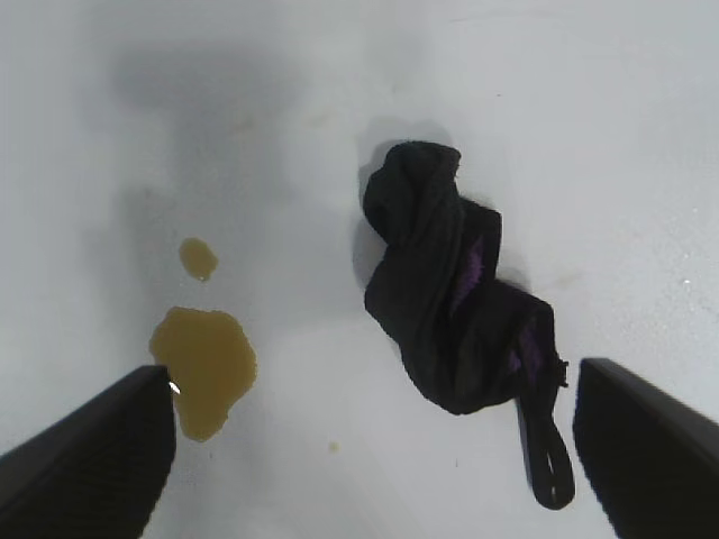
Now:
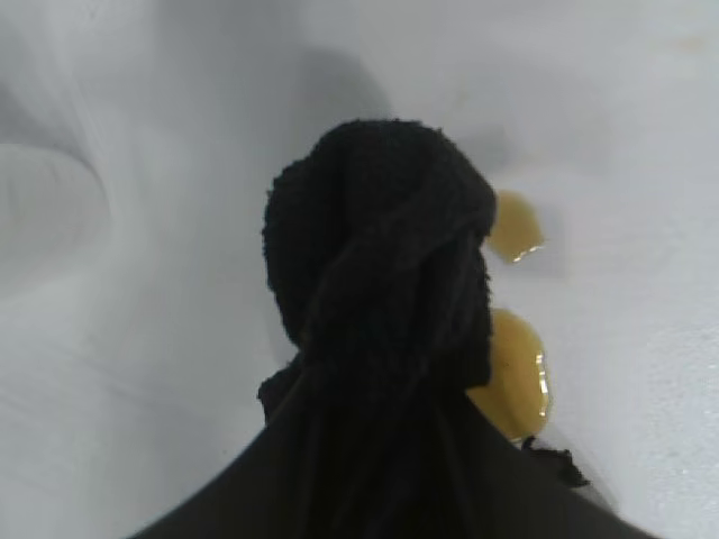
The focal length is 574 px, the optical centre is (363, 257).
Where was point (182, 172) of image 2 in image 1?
[7, 290]
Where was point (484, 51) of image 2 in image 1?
[142, 158]
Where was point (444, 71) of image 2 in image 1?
[126, 177]
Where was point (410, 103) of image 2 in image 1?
[115, 201]
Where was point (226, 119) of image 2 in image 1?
[21, 248]
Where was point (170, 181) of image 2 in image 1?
[2, 298]
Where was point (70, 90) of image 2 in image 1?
out of view
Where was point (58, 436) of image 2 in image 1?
out of view
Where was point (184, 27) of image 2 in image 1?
out of view
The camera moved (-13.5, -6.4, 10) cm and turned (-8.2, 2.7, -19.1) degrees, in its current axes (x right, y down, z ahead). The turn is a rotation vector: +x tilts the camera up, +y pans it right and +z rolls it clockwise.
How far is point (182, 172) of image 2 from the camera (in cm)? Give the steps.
In image 1: (7, 290)
Lens distortion: small
Without the rotation = (7, 290) rotated by (8.2, -2.7, 19.1) degrees = (-15, 80)
Disparity in x = -15 - 182 = -197 px
Pixels from centre = -15 - 363 = -378 px
Depth = (focal length · move right - pixels from centre · move ahead) / disparity = (574 · (-13.5) - (-378) · 10) / (-197) = (-7749 - (-3780)) / (-197) = -3969 / (-197) = 20.1 cm
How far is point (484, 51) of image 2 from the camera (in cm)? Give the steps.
In image 1: (142, 158)
Lens distortion: small
Without the rotation = (142, 158) rotated by (8.2, -2.7, 19.1) degrees = (162, -8)
Disparity in x = 162 - 484 = -322 px
Pixels from centre = 162 - 363 = -201 px
Depth = (focal length · move right - pixels from centre · move ahead) / disparity = (574 · (-13.5) - (-201) · 10) / (-322) = (-7749 - (-2010)) / (-322) = -5739 / (-322) = 17.8 cm
